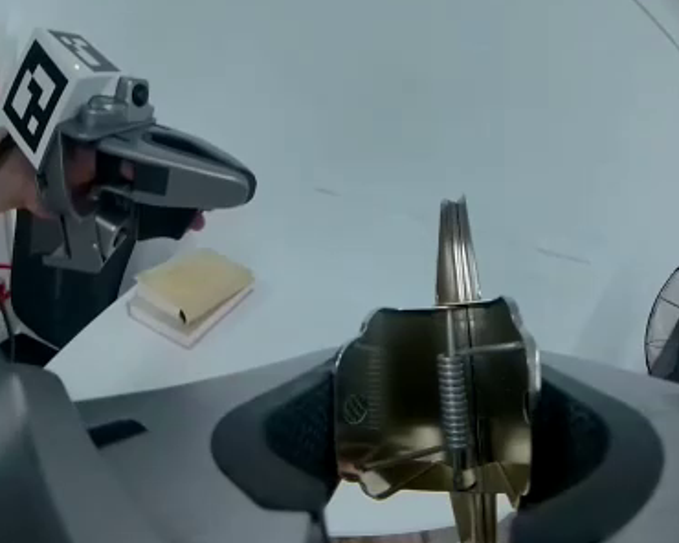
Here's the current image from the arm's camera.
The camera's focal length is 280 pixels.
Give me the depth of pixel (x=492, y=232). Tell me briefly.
Relative to the camera, pixel (x=492, y=232) sits at a depth of 741 millimetres.
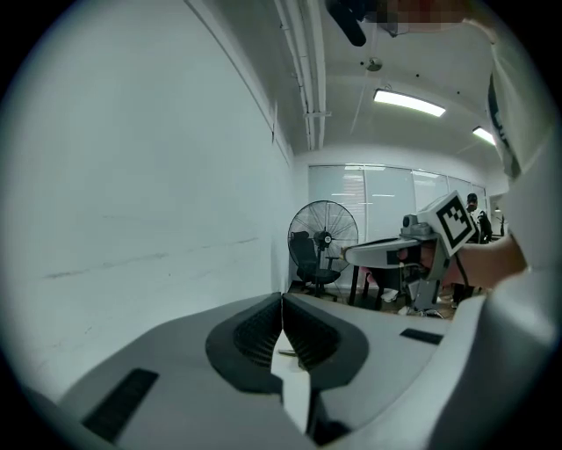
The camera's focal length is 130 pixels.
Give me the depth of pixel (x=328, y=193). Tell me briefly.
Relative to the camera, pixel (x=328, y=193) sits at a depth of 2384 millimetres.
